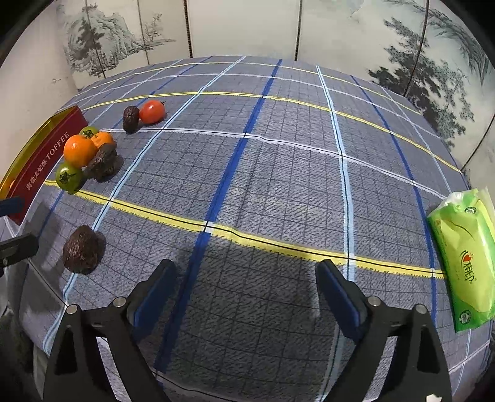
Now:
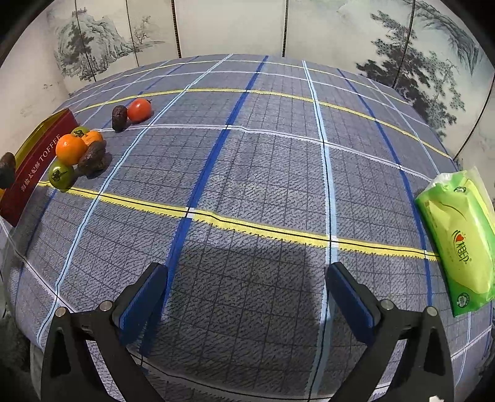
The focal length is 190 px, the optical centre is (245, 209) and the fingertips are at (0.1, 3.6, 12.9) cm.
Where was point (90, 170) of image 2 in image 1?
[100, 174]
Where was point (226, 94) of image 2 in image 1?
[242, 99]
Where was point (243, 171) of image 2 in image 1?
[263, 185]
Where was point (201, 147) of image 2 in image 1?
[218, 156]
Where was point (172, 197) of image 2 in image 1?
[189, 210]
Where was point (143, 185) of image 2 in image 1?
[157, 193]
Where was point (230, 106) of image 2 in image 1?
[246, 113]
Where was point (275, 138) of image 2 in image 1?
[295, 150]
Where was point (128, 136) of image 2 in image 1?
[140, 138]
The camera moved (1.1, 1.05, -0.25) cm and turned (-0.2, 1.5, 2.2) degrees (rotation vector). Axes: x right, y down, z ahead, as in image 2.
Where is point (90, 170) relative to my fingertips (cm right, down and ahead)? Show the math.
Match in image 1: (100, 174)
Lens distortion: too large to triangulate
Estimated depth ≈ 14.5 cm
Right of the camera ≈ -16.0 cm
Down from the camera ≈ -4.1 cm
Offset = (right, down, depth) - fingertips = (-16.0, -4.1, 14.5) - (0.1, 3.6, 12.9) = (-16.1, -7.7, 1.6) cm
Would closing now pinch that exact spot? no
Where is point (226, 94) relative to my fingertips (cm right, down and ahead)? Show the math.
Match in image 1: (242, 99)
Lens distortion: too large to triangulate
Estimated depth ≈ 24.0 cm
Right of the camera ≈ -2.8 cm
Down from the camera ≈ -16.8 cm
Offset = (right, down, depth) - fingertips = (-2.8, -16.8, 24.0) - (0.1, 3.6, 12.9) = (-2.9, -20.4, 11.1) cm
Would closing now pinch that exact spot? no
